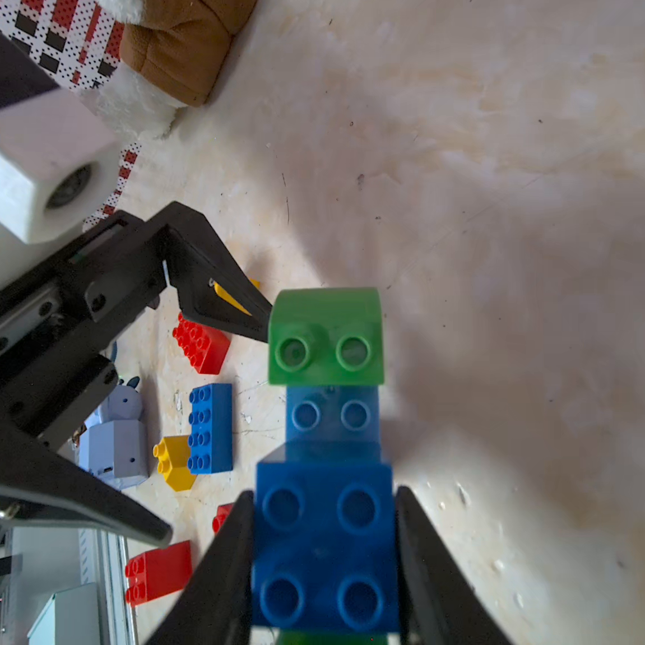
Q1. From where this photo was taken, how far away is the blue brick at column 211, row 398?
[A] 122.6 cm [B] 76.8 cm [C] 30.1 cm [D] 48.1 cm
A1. [C]

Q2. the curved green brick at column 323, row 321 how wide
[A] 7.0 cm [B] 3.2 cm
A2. [B]

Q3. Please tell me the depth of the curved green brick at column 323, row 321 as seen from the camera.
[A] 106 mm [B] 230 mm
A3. [A]

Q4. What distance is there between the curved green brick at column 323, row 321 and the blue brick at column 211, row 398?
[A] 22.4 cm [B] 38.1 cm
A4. [A]

